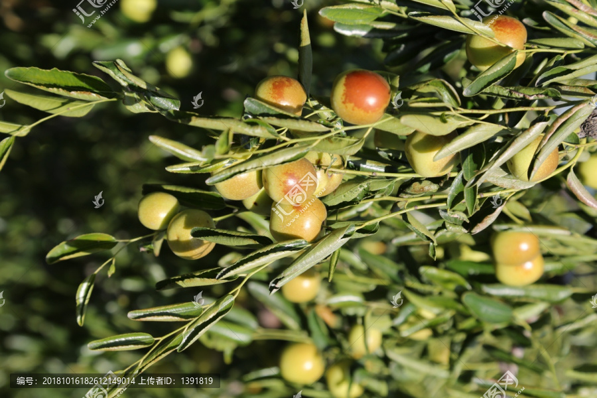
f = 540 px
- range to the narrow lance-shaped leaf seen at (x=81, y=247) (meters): 0.28
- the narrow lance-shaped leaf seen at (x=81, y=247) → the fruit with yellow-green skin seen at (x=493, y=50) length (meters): 0.22
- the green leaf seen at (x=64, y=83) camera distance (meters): 0.24
